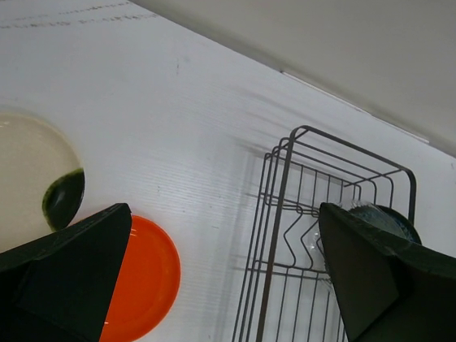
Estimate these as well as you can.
How far laterally do the gripper fingers have to travel to be aligned with the orange plate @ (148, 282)? Roughly is fine.
=> Around 4 inches left.
After going 1 inch forward, am I still short of the orange plate? (Y/N)
=> Y.
